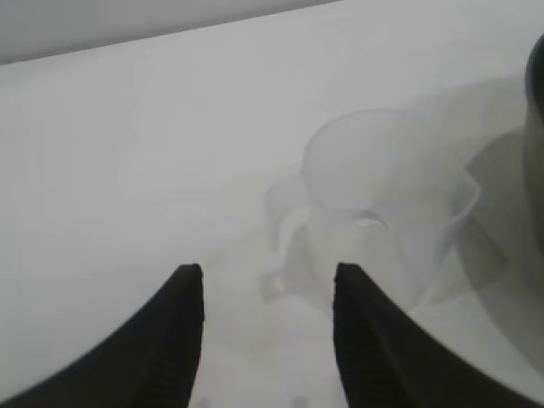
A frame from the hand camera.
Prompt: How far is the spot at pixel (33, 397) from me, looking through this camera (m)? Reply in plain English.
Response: The spot at pixel (33, 397) is at a depth of 0.068 m.

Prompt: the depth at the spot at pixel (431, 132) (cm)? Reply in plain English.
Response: The distance between the lens and the spot at pixel (431, 132) is 31.7 cm.

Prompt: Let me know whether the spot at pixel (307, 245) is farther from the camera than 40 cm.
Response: No.

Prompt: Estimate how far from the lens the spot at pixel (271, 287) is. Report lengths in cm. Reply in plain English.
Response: The camera is separated from the spot at pixel (271, 287) by 24.5 cm.

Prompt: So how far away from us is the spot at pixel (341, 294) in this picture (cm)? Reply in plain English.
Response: The distance from the camera to the spot at pixel (341, 294) is 11.1 cm.

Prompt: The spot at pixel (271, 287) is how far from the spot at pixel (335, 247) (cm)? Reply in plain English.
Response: The distance from the spot at pixel (335, 247) to the spot at pixel (271, 287) is 4.2 cm.

